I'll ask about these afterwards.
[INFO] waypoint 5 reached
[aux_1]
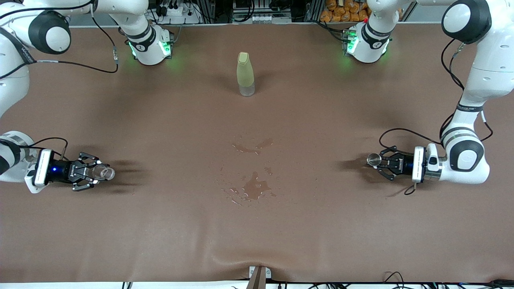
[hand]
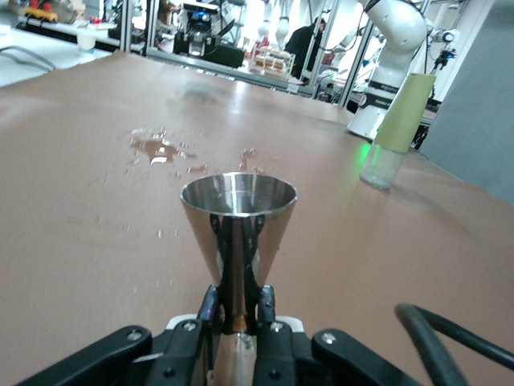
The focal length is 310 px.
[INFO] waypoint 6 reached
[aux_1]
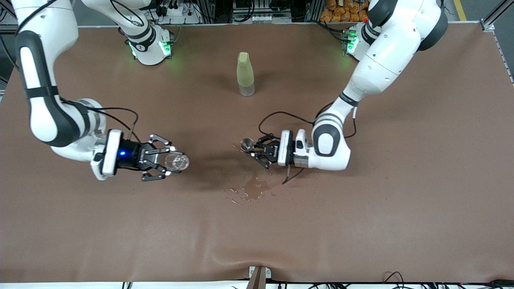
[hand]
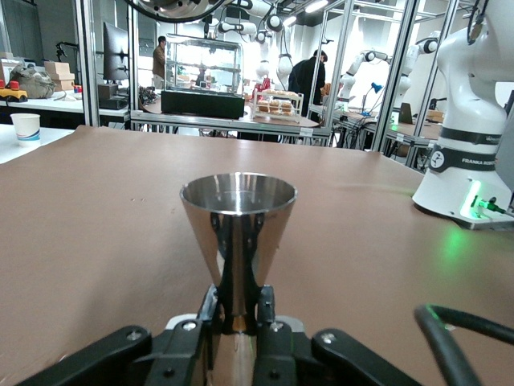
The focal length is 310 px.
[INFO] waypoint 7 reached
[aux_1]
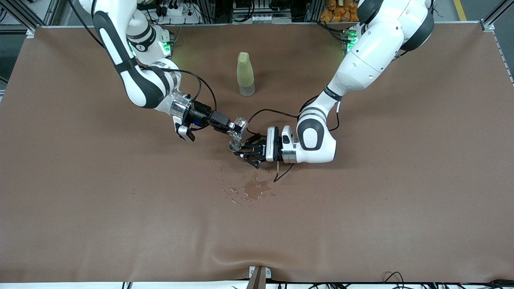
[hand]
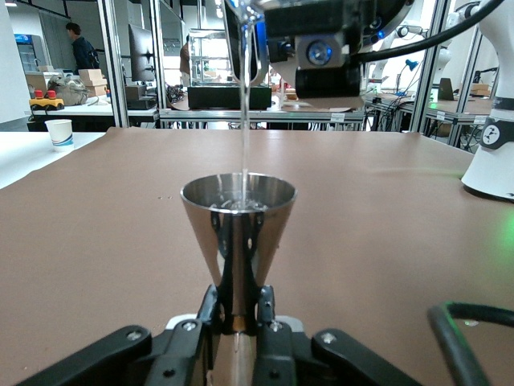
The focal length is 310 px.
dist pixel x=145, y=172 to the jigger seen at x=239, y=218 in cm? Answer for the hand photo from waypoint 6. about 70.1 centimeters
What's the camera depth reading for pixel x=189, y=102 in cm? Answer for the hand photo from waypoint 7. about 176.9 centimeters
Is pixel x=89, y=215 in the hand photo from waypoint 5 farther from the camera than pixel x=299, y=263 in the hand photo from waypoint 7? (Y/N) N
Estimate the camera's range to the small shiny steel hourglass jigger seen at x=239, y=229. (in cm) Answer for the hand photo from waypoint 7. about 10.9 centimeters
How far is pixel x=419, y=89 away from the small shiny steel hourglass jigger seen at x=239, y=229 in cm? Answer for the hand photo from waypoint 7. about 134.1 centimeters
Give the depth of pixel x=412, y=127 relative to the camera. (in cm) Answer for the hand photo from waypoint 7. about 126.5 centimeters
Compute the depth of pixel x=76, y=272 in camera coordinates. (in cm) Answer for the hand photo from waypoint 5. about 26.5 centimeters
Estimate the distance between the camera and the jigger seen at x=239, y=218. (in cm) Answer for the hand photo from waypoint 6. about 10.8 centimeters
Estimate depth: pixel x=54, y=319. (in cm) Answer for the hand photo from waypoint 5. about 22.2 centimeters
